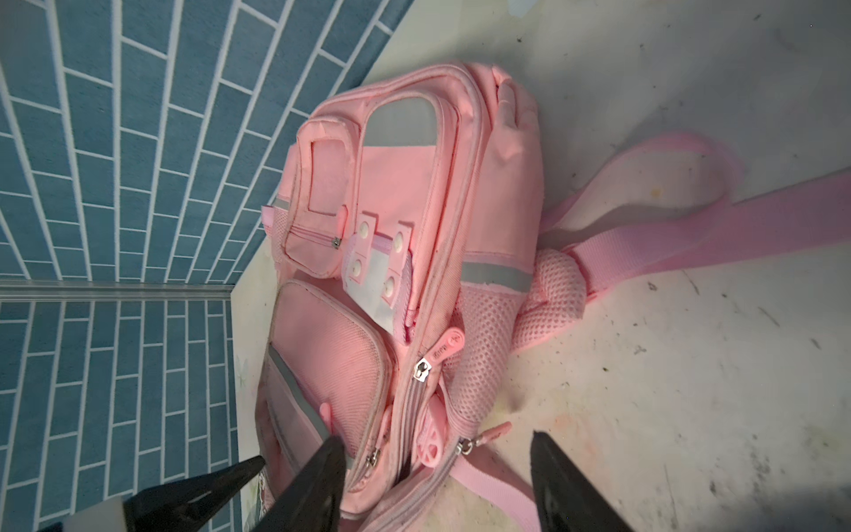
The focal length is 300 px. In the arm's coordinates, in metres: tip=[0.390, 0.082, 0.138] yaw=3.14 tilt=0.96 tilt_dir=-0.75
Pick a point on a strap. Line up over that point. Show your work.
Strap: at (492, 488)
Where the gripper would land: (579, 386)
Offset right in the image ≈ -0.062 m
Offset up in the image ≈ -0.074 m
Image right, in the arm's axes = (cos(yaw), sin(yaw)) = (cos(3.14), sin(3.14)) = (-1.000, 0.002)
Image up, in the arm's axes = (-sin(yaw), cos(yaw)) = (-0.002, -1.000)
Move = offset right × image right + offset up × image up = -0.062 × (-1.000, 0.002) + (-0.074) × (-0.002, -1.000) = (0.062, 0.074) m
New position = tip + move = (0.390, 0.082) + (0.062, 0.074) = (0.452, 0.156) m
Length of the move = √(0.062² + 0.074²) = 0.097 m
Lined up to begin with (within 0.02 m)? 0.097 ≥ 0.02, so no
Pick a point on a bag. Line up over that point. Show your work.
Bag: at (421, 287)
Where the gripper would land: (579, 386)
Offset right in the image ≈ -0.065 m
Offset up in the image ≈ 0.056 m
Image right, in the arm's axes = (cos(yaw), sin(yaw)) = (cos(3.14), sin(3.14)) = (-1.000, 0.002)
Image up, in the arm's axes = (-sin(yaw), cos(yaw)) = (-0.002, -1.000)
Move = offset right × image right + offset up × image up = -0.065 × (-1.000, 0.002) + 0.056 × (-0.002, -1.000) = (0.065, -0.056) m
New position = tip + move = (0.390, 0.082) + (0.065, -0.056) = (0.455, 0.026) m
Length of the move = √(0.065² + (-0.056)²) = 0.086 m
Lined up to begin with (within 0.02 m)? 0.086 ≥ 0.02, so no
